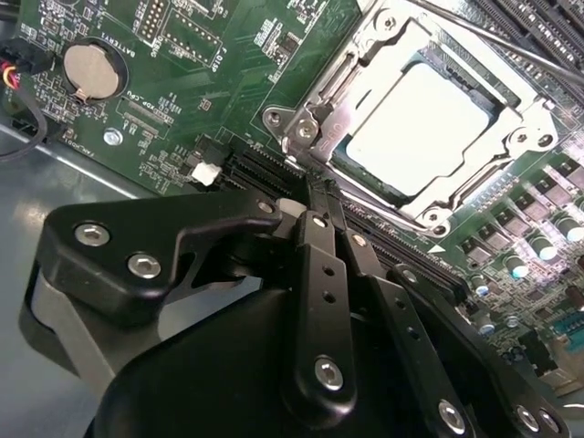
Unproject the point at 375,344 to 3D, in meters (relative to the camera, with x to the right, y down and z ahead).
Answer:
(0.020, 0.030, 0.085)

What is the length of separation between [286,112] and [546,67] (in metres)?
0.095

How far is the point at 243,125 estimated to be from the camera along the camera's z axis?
148 millimetres

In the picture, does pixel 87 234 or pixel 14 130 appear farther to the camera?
pixel 14 130

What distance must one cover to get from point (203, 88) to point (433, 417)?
129mm

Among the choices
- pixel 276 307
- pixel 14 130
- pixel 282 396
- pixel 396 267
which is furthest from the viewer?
pixel 14 130

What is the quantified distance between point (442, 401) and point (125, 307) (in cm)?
6.1

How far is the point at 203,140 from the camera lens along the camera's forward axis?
0.151 metres

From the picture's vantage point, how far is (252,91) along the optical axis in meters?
0.140

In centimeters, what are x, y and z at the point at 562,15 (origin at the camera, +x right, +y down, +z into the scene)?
(9.0, -6.7, 11.8)

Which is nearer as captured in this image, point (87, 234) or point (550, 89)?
point (87, 234)

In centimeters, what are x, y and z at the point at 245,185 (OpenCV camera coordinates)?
(-1.9, -1.4, 15.9)

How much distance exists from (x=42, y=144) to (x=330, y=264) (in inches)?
5.21

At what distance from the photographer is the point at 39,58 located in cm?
13.0

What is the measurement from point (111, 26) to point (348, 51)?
3.35 inches

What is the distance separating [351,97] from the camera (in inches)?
5.20

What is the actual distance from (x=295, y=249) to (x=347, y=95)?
6.3 centimetres

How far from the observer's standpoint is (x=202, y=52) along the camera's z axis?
0.132 m

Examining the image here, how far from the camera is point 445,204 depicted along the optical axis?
0.160 m

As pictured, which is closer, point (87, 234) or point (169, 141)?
point (87, 234)

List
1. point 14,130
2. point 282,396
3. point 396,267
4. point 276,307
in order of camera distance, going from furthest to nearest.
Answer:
point 14,130, point 396,267, point 276,307, point 282,396

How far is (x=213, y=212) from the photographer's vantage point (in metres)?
0.097

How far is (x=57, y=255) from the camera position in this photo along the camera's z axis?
6.5 cm
